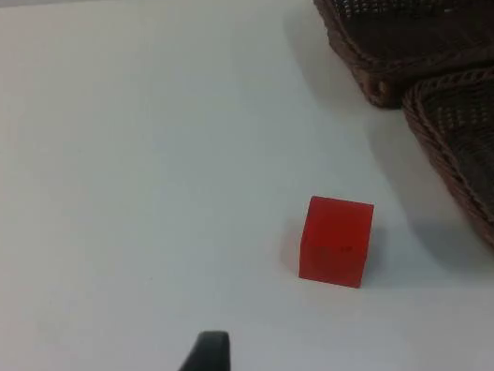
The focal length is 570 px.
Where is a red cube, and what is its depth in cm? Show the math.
Pixel: (336, 240)
Endpoints: (328, 283), (342, 199)
Size in pixels = √((342 − 328)² + (283 − 199)²) = 85 px
True size ≈ 6.7 cm
Depth = focal length × true size ÷ size in pixels = 570 × 6.7 ÷ 85 = 44.9 cm
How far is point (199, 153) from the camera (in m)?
0.558
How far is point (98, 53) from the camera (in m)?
0.667
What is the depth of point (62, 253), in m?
0.486
